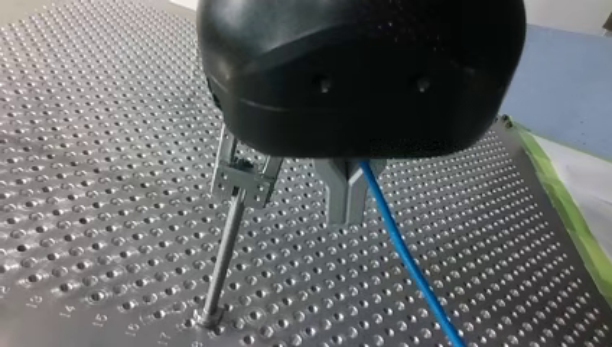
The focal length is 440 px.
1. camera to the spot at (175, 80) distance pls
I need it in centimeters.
It's about 56 centimeters away.
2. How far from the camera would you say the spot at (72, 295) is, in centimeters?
Approximately 27 centimeters.
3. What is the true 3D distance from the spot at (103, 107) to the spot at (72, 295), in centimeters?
My estimate is 25 centimeters.
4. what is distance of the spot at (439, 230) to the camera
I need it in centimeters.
I'd estimate 46 centimeters.
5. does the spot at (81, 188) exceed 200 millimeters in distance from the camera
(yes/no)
Yes
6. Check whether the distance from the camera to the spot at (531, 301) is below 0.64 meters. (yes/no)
Yes
